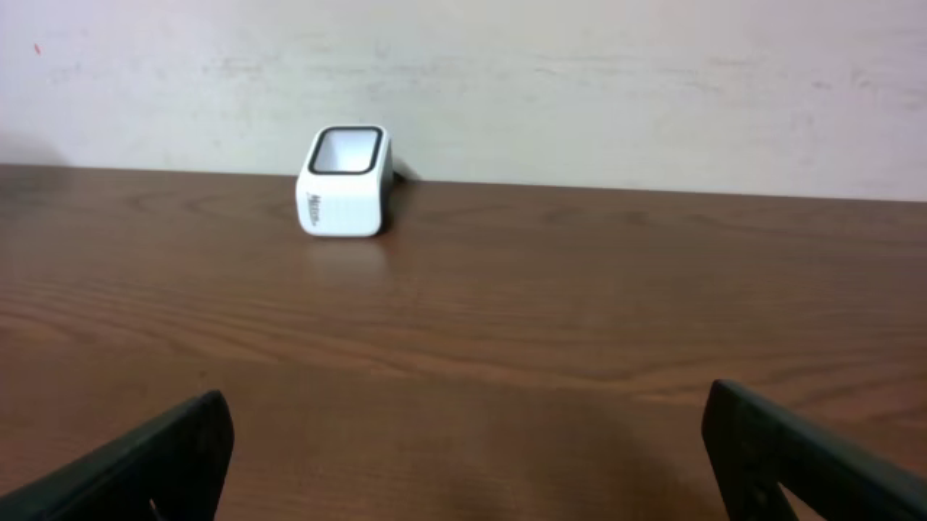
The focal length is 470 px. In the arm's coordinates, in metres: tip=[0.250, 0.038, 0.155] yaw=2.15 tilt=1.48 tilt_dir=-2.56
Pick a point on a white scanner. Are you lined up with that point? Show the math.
White scanner: pixel (345, 183)
Where the gripper would land, going straight down: below the picture
Error right in the picture ~ -0.119 m
Error up in the picture ~ 0.370 m
Picture right, in the arm's axes = (cos(yaw), sin(yaw)) = (cos(2.15), sin(2.15)) = (-0.547, 0.837)
Picture up, in the arm's axes = (-sin(yaw), cos(yaw)) = (-0.837, -0.547)
Move = error right * picture right + error up * picture up = -0.119 * (-0.547, 0.837) + 0.370 * (-0.837, -0.547) = (-0.245, -0.302) m
Goal = tip + move = (0.250, 0.038) + (-0.245, -0.302) = (0.005, -0.264) m
Length of the move = sqrt((-0.245)**2 + (-0.302)**2) = 0.389 m
Lined up (within 0.02 m)? 0.389 >= 0.02, so no
